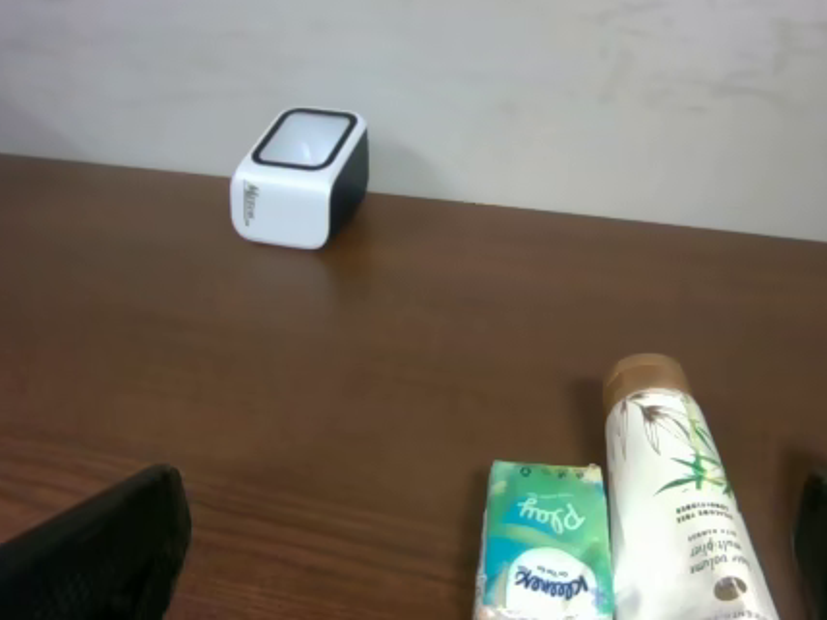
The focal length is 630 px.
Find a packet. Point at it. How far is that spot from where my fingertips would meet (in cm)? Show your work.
Where the fingertips would meet: at (487, 500), depth ≈ 9.5 cm
Packet: at (543, 564), depth ≈ 24.1 cm
Ahead = object depth - fingertip depth = 24.1 - 9.5 = 14.6 cm
Right of the fingertips ≈ 2.1 cm
Down from the fingertips ≈ 7.9 cm
Total distance = sqrt(ahead^2 + right^2 + down^2) = sqrt(14.6^2 + 2.1^2 + 7.9^2) = 16.7 cm
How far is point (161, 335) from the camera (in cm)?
42.0
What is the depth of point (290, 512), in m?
0.30
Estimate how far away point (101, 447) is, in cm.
33.1
